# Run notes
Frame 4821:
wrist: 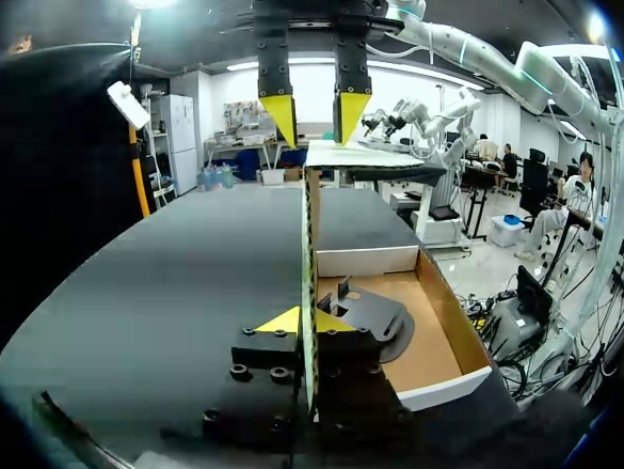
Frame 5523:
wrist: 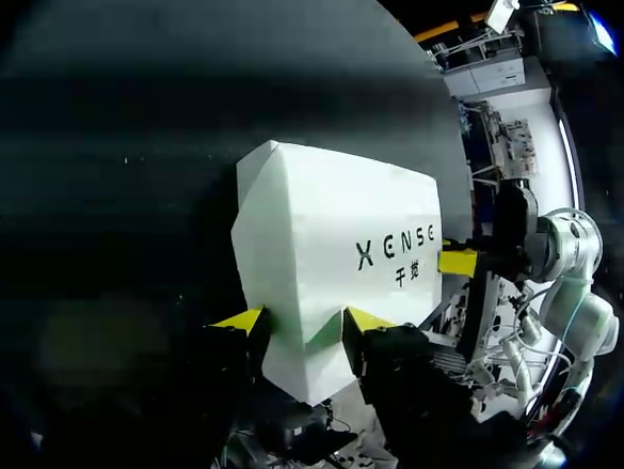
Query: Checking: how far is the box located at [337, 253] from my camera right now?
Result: about 11.5 cm
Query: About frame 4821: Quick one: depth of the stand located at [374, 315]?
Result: about 20.6 cm
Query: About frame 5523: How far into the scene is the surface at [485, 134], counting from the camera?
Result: about 296.9 cm
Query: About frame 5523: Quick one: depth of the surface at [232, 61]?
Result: about 11.6 cm
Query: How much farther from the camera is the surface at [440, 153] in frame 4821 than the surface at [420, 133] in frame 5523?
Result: 134.3 cm
